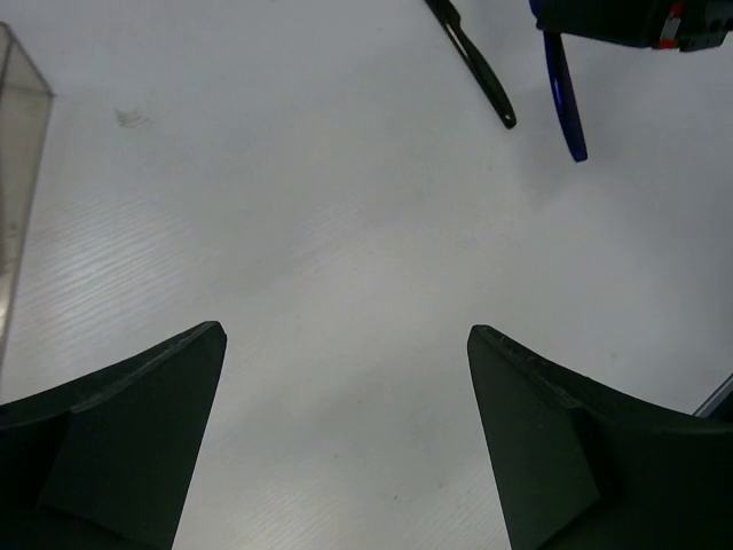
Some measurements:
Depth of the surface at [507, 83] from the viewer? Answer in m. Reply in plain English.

It's about 0.384 m away.

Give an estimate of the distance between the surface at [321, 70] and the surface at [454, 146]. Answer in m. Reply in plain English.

It comes to 0.119 m.

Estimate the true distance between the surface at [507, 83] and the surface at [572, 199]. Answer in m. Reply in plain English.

Around 0.116 m, point to point.

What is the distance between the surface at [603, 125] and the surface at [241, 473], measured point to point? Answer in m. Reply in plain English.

approx 0.422 m

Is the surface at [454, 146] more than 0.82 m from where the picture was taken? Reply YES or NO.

NO

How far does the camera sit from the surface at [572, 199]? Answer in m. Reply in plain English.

About 0.390 m from the camera.

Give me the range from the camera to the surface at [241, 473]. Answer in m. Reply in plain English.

The camera is 0.288 m from the surface at [241, 473].

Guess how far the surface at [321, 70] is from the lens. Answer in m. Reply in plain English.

Around 0.336 m.

